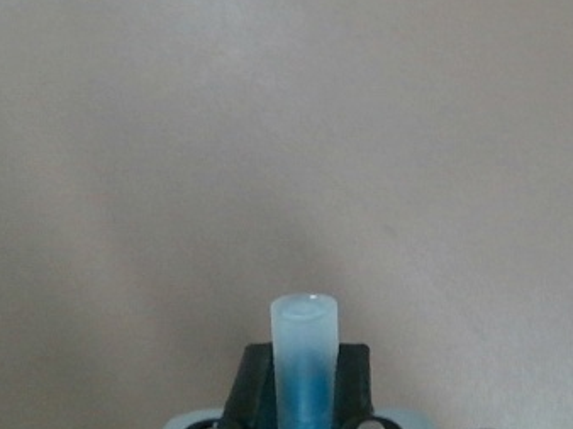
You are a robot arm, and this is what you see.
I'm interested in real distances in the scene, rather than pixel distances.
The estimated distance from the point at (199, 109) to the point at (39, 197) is 12.1 centimeters.
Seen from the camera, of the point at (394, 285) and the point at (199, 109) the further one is the point at (199, 109).
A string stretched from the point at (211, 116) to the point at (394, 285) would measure 16.6 centimeters.
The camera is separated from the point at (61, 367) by 42.1 centimeters.
